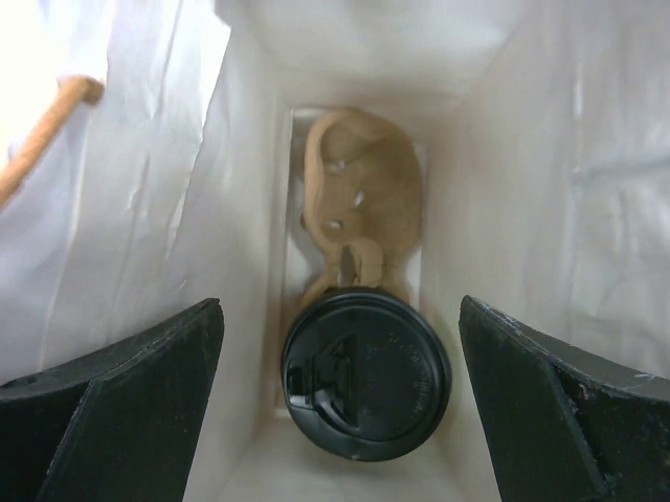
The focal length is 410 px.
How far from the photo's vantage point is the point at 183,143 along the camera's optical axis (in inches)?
4.92

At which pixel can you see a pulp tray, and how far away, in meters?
(361, 199), 0.255 meters

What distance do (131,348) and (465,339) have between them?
0.337 feet

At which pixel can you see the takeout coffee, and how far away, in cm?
[366, 371], 19.7 cm

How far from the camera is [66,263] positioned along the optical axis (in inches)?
3.59

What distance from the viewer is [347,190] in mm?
250

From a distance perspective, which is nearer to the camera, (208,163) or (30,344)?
(30,344)

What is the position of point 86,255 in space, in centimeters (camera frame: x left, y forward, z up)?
(6.0, 9.6, 0.0)

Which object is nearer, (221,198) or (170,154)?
(170,154)

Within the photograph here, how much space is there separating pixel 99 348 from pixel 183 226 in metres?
0.04

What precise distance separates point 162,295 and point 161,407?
1.47 inches

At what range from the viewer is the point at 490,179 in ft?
0.62

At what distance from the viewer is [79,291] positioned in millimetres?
95

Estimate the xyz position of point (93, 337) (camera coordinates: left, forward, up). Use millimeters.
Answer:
(61, 100, -20)

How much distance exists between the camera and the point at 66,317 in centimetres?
9.2

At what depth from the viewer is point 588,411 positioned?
2.78 inches

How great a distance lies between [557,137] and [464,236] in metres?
0.08

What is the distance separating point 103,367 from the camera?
0.08 m

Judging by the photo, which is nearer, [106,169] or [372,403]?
[106,169]
